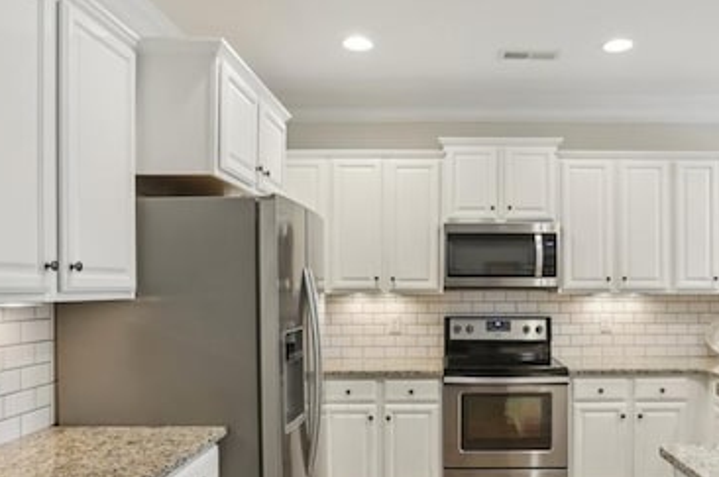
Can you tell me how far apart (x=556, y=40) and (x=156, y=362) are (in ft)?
8.35

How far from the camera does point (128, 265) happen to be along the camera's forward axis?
7.29ft

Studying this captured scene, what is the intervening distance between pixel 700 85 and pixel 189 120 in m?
3.28

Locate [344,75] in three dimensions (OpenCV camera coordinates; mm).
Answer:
(-64, -1018, 3764)

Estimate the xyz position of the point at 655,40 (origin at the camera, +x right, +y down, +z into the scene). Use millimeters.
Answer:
(1631, -1088, 3023)

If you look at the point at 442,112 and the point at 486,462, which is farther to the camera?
the point at 442,112

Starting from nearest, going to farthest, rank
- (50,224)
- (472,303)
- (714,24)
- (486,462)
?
(50,224) → (714,24) → (486,462) → (472,303)

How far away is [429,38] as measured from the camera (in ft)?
10.3

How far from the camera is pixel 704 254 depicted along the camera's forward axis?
141 inches

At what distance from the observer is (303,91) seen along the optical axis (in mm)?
4081

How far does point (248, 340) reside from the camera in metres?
2.22

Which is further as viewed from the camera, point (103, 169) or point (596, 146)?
point (596, 146)

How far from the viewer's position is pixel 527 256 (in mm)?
3664

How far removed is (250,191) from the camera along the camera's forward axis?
286cm

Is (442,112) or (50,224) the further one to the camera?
(442,112)

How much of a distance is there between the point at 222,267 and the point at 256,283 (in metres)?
0.14

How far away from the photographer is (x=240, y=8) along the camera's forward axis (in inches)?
116

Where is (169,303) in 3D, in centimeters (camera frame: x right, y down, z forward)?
(-70, 26, 228)

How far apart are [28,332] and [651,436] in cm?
338

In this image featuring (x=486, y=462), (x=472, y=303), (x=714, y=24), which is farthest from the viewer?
(x=472, y=303)

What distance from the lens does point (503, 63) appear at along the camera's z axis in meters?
3.45

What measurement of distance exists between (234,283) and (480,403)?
1945 mm

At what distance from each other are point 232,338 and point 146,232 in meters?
0.52
